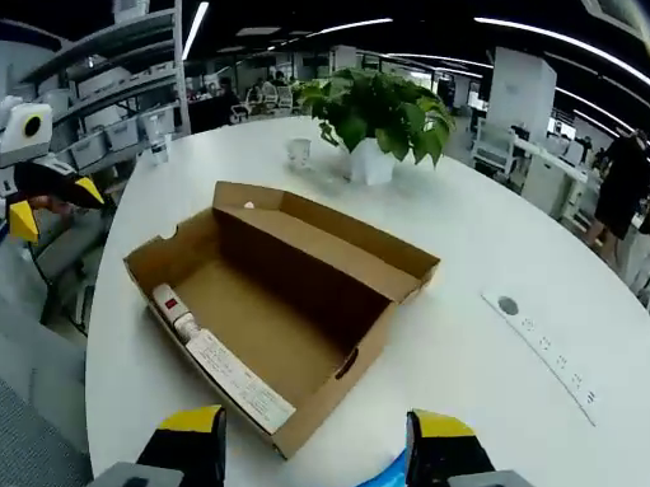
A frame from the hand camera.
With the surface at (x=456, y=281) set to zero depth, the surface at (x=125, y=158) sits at 118.2cm.
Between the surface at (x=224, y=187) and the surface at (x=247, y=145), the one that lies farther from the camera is the surface at (x=247, y=145).
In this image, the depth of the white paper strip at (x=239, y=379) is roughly 18.4cm.
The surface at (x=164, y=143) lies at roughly 87.5cm from the camera.
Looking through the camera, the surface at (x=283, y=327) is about 30.2cm away.
